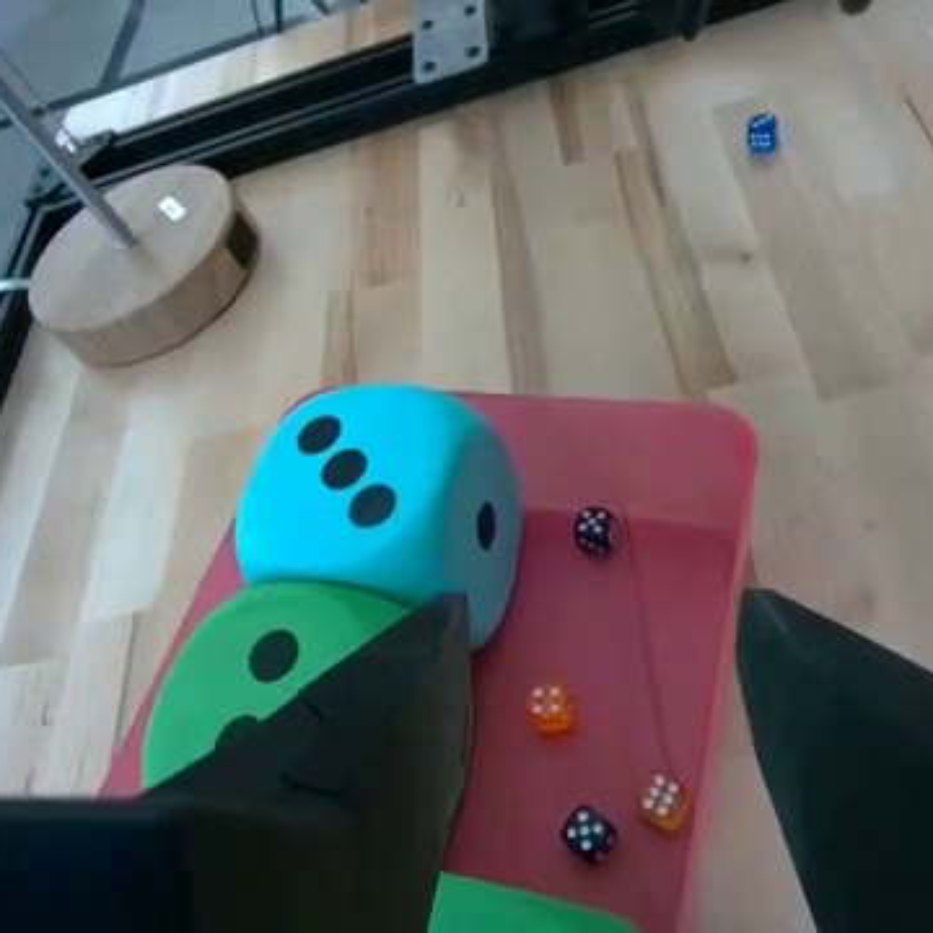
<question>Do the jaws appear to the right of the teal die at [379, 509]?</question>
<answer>Yes</answer>
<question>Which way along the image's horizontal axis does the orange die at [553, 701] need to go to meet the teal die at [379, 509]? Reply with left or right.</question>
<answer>Left</answer>
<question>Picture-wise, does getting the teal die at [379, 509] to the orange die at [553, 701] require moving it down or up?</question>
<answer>Down</answer>
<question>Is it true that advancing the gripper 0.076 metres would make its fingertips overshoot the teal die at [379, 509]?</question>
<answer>No</answer>
